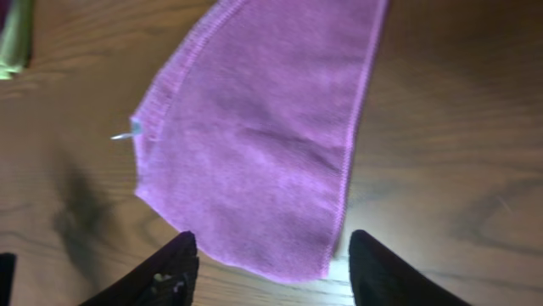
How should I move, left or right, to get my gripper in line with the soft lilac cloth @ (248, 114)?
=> left
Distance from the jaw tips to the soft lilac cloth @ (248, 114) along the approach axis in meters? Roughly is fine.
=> 0.17
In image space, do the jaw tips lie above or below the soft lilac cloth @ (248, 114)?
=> below
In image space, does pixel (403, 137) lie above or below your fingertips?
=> above
